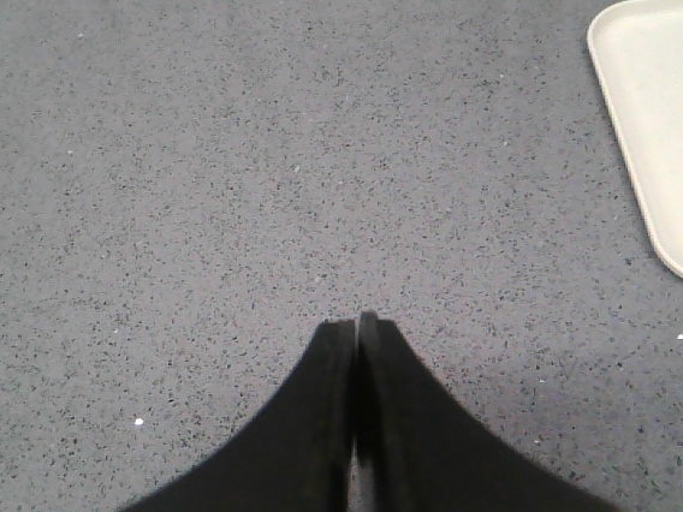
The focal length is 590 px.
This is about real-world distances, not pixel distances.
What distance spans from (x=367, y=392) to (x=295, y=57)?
408mm

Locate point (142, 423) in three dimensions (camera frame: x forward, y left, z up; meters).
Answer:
(0.354, 0.115, -0.097)

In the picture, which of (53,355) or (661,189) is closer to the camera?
(661,189)

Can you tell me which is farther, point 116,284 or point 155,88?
point 155,88

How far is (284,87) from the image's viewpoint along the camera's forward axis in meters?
0.454

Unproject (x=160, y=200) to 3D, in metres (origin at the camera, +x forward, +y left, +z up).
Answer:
(0.427, 0.130, 0.040)

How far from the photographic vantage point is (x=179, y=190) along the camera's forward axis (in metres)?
0.428

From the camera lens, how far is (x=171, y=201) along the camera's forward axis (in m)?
0.425

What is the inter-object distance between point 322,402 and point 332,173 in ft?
1.077

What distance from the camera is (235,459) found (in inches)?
2.85

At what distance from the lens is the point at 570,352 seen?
319 millimetres

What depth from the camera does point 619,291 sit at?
328 mm

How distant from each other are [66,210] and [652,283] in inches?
15.53

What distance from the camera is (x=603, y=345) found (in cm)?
31.7

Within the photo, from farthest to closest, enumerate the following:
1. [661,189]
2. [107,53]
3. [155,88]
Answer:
[107,53]
[155,88]
[661,189]

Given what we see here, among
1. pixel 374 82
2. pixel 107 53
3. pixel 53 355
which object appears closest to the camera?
pixel 53 355

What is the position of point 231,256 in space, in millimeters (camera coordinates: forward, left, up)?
(393, 73, 0)

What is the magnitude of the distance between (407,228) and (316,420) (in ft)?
0.978

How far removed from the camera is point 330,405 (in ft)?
0.284

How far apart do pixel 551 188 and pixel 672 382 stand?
130 millimetres

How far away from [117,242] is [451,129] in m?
0.246

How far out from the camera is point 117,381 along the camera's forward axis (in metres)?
0.369
